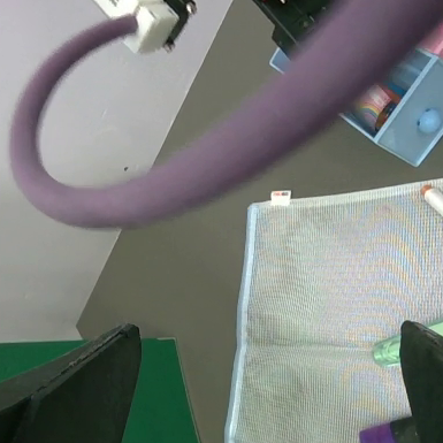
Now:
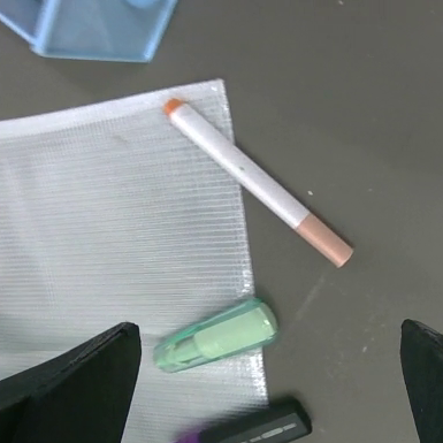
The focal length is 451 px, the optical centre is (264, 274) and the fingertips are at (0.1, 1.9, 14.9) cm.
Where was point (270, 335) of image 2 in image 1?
out of view
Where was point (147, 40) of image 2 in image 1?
[421, 153]
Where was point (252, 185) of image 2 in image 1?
out of view
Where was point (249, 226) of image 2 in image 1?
out of view
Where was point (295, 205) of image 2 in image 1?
out of view
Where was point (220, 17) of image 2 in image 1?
out of view
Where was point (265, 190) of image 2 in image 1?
out of view
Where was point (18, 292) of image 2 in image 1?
[288, 302]
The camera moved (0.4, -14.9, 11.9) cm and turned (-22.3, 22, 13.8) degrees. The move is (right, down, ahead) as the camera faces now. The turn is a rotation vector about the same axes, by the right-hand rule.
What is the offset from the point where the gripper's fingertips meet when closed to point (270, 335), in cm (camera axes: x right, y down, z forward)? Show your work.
In image 1: out of view, so can't triangulate
Depth by eye: about 25.4 cm
Right of the camera = (x - centre x) * depth / focal length = (270 - 264) * 25.4 / 451 = 0.3 cm
Down from the camera = (y - centre y) * depth / focal length = (335 - 274) * 25.4 / 451 = 3.4 cm
Offset = (right, down, depth) - fingertips = (0.3, 3.4, 25.4) - (0.1, 1.9, 14.9) = (0.2, 1.5, 10.5) cm
Between the fingers? no
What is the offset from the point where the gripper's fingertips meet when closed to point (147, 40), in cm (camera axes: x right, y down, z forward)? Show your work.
In image 1: (421, 153)
Lens distortion: small
Corrected for the turn = (421, 153) rotated by (22.3, -22, -13.8) degrees = (193, -78)
Parallax in y = -78 - 40 = -118 px
Pixels from centre = -78 - 274 = -352 px
Depth = (focal length * move down - pixels from centre * move ahead) / parallax = (451 * (-14.9) - (-352) * 11.9) / (-118) = (-6719.9 - (-4188.8)) / (-118) = -2531.1 / (-118) = 21.4 cm
Right of the camera = (x - centre x) * depth / focal length = (147 - 264) * 21.4 / 451 = -5.6 cm
Down from the camera = (y - centre y) * depth / focal length = (40 - 274) * 21.4 / 451 = -11.1 cm
Offset = (right, down, depth) - fingertips = (-5.6, -11.1, 21.4) - (0.1, 1.9, 14.9) = (-5.7, -13.0, 6.5) cm
Between the fingers? no
